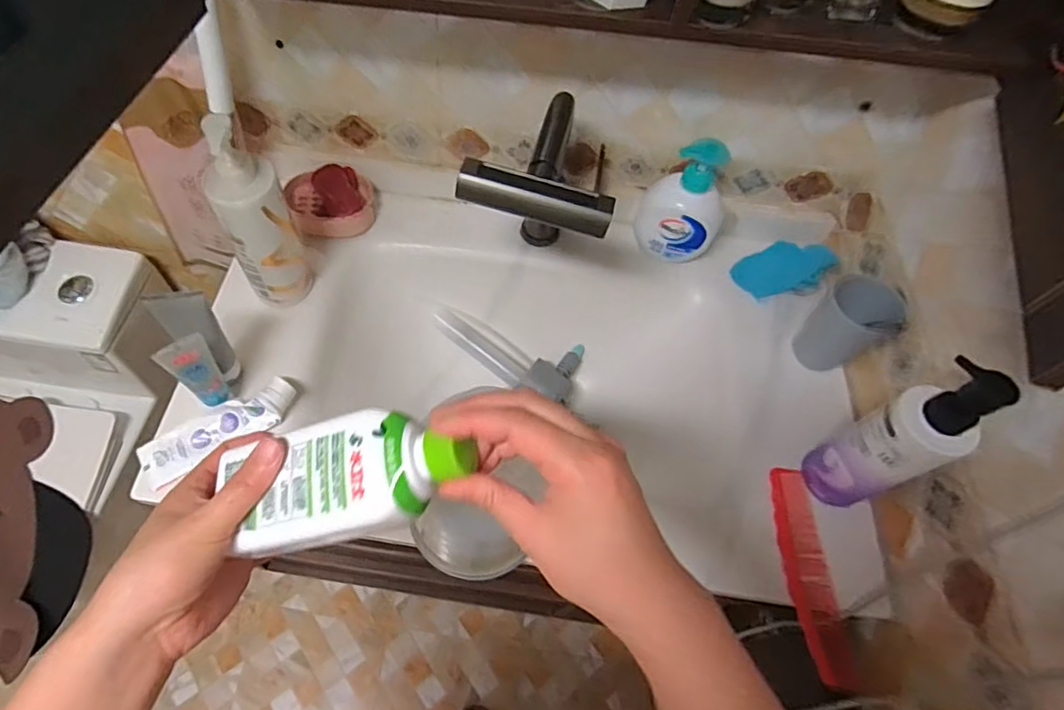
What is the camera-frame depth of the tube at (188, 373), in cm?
60.4
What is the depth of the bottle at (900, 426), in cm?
54.7
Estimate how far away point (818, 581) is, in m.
0.585
